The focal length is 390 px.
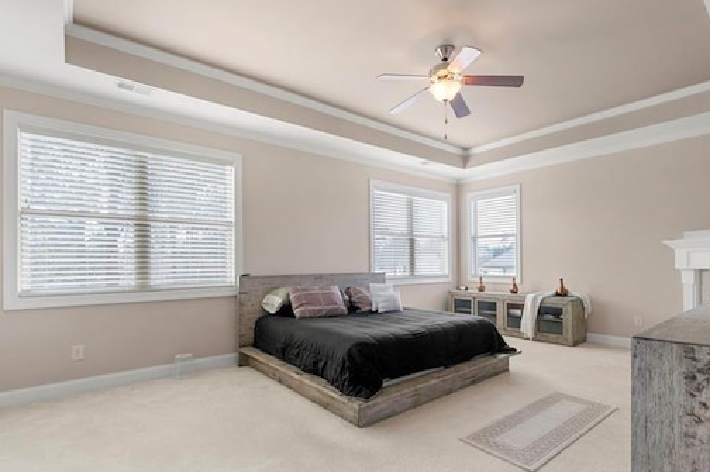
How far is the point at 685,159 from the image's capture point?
4335mm

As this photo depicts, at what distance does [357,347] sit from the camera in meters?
2.90

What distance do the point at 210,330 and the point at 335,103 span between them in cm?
287

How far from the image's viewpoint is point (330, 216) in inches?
207

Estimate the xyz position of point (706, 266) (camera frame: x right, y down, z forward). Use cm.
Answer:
(357, 32, 378)

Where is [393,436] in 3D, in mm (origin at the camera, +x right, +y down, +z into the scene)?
(260, 1327, 2516)

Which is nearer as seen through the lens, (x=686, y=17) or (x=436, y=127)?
(x=686, y=17)

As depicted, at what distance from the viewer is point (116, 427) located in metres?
2.76

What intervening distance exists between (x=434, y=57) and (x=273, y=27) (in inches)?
53.8

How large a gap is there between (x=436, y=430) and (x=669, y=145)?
437 cm

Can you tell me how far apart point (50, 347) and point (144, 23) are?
2745 mm

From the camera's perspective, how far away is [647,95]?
4204 millimetres

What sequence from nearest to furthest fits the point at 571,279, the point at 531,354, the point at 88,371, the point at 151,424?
the point at 151,424
the point at 88,371
the point at 531,354
the point at 571,279

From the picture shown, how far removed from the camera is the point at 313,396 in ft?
10.3

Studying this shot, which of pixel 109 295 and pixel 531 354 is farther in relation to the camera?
pixel 531 354

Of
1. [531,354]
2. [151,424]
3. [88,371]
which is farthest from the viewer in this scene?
[531,354]

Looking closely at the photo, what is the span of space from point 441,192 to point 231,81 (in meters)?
3.86

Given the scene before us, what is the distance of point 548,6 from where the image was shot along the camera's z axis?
2811 millimetres

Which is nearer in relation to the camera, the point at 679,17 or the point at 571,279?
the point at 679,17

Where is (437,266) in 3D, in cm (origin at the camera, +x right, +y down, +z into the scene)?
(142, 54, 660)

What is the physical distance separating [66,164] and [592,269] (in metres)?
5.97

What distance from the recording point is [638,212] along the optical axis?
4673 mm

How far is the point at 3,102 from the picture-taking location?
3.40 m
